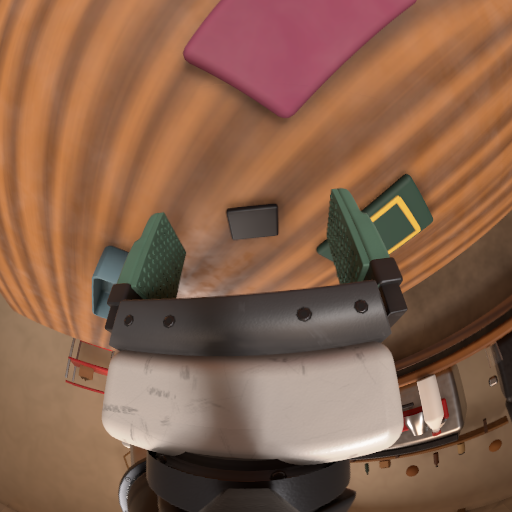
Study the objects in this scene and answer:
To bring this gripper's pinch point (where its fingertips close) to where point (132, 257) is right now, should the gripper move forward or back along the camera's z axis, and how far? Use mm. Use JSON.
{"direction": "back", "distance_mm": 31}

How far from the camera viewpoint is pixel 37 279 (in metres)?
0.278

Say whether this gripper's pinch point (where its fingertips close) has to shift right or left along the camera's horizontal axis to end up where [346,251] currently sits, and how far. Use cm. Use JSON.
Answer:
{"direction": "right", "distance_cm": 4.7}

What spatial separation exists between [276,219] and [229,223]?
46mm

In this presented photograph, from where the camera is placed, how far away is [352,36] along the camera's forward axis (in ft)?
0.260

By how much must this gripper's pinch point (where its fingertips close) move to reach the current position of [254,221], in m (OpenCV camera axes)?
(0.003, -0.014, 0.083)

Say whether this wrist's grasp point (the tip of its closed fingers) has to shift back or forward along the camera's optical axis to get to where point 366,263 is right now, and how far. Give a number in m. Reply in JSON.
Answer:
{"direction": "back", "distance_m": 0.052}

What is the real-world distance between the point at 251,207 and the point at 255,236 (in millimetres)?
36

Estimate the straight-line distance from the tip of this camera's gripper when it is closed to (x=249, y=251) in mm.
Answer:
129

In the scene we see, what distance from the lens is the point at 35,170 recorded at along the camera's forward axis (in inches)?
5.34

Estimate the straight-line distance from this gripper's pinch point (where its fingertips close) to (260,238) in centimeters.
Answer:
11.3

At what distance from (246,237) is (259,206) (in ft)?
0.130

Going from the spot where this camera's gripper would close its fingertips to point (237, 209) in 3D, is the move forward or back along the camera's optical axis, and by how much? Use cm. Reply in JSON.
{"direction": "forward", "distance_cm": 7.3}

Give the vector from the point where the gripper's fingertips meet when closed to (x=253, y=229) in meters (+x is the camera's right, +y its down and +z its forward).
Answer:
(0.002, -0.007, 0.091)

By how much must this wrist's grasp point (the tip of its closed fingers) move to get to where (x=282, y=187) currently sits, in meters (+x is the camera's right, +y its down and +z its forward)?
(0.028, -0.043, 0.064)

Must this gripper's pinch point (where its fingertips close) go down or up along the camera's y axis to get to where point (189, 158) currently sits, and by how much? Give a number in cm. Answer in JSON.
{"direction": "up", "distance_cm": 6.1}

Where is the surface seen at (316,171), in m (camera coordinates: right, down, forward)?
(0.054, -0.075, 0.181)

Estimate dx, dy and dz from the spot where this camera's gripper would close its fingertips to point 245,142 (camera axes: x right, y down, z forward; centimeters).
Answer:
(-0.4, -7.0, 2.8)

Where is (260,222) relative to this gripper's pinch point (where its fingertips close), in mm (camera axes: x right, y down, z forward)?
(9, -13, 84)

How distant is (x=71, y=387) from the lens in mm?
2017
